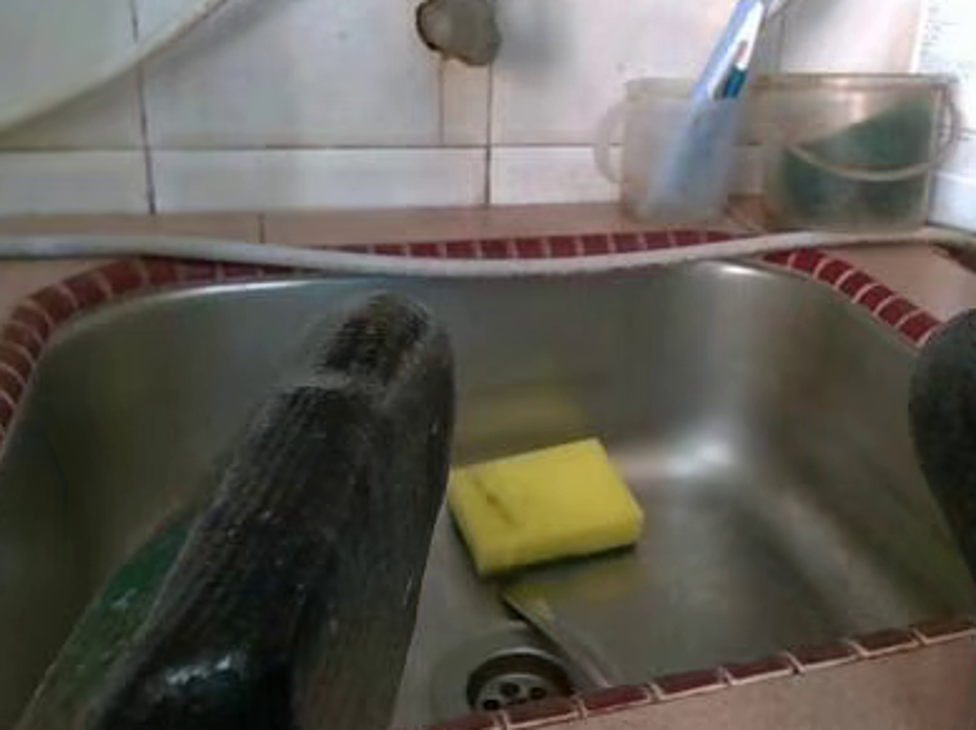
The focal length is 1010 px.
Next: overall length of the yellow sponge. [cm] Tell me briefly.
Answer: That's around 10 cm.
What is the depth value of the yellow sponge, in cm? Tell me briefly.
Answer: It's 55 cm away.
